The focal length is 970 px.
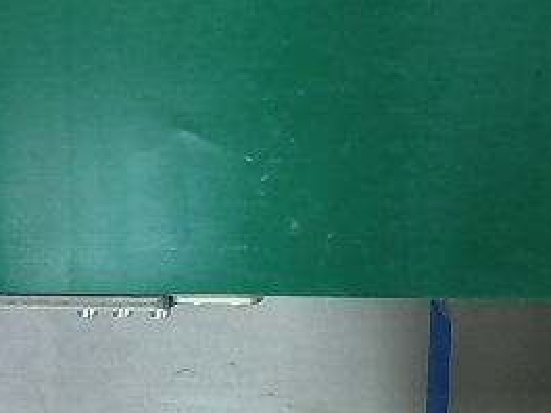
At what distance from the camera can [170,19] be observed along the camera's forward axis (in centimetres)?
37.6

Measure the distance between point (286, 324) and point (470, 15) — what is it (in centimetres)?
16.6

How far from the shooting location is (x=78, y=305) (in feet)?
1.27

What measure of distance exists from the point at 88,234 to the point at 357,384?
14.4 centimetres

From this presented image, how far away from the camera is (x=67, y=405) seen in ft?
1.52

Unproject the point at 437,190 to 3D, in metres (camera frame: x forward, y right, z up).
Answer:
(0.368, 0.062, 0.006)

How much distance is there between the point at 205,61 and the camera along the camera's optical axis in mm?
376

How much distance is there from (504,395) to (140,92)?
211 millimetres

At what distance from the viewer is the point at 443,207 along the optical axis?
36.8cm

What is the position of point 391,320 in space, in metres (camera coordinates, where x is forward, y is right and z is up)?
(0.442, 0.053, -0.052)

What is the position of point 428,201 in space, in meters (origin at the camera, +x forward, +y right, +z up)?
(0.368, 0.059, 0.002)

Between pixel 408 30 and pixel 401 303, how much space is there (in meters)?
0.13

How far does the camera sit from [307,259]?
0.38 m

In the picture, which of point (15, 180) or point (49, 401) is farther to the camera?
point (49, 401)

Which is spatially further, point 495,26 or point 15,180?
point 15,180

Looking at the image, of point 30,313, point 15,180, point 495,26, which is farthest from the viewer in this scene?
point 30,313

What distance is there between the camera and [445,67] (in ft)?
1.20

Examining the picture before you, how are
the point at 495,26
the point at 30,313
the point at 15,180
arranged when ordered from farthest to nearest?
the point at 30,313, the point at 15,180, the point at 495,26

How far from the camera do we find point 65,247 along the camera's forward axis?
0.39m

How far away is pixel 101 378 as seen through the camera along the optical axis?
46.0 centimetres

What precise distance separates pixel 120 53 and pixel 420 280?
0.463 feet

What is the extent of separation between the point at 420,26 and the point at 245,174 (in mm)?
86
